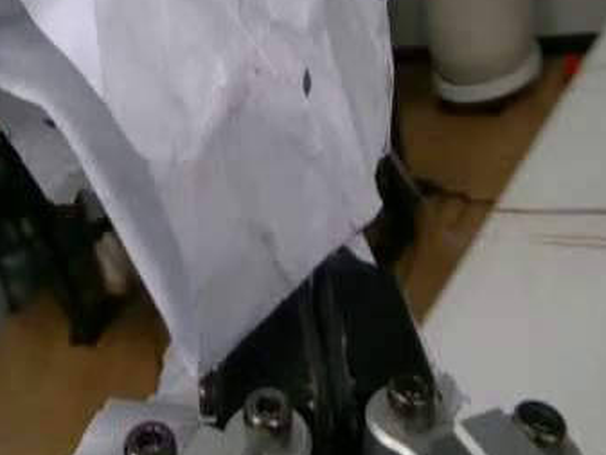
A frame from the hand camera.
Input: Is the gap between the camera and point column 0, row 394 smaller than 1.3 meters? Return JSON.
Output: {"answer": false}
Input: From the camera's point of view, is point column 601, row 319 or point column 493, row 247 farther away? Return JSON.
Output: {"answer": "point column 493, row 247"}
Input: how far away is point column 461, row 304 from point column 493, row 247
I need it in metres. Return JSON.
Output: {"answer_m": 0.06}
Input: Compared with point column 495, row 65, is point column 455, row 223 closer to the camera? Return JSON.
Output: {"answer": true}
